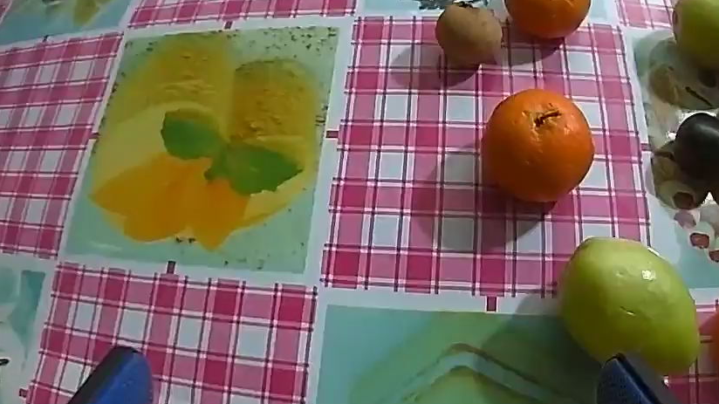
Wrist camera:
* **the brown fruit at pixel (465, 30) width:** 2.7 centimetres
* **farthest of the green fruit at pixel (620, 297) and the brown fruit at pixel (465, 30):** the brown fruit
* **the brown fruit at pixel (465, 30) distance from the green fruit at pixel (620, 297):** 11.7 centimetres
